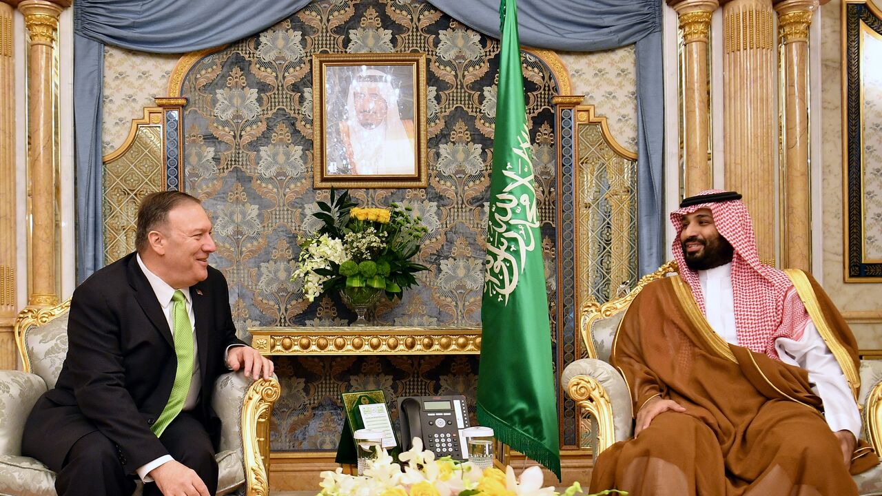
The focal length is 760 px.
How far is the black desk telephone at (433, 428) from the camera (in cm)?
299.0
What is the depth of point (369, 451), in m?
2.62
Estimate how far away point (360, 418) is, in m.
3.09
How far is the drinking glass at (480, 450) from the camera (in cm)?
275.6
